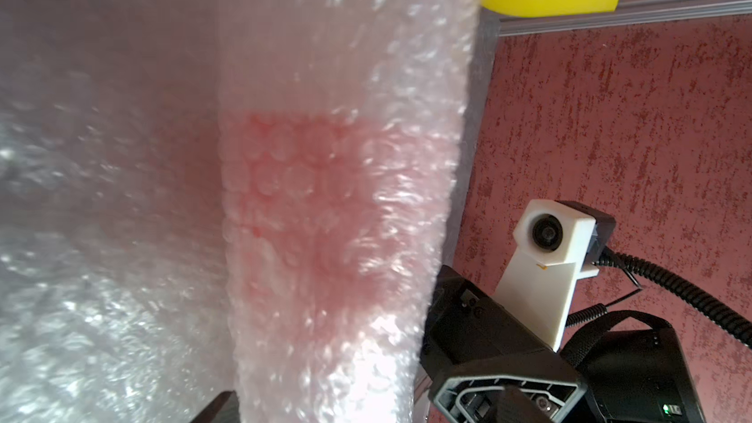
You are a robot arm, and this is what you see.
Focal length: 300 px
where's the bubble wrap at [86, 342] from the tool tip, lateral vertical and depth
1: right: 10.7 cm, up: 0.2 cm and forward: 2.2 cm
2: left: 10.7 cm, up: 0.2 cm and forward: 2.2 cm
2
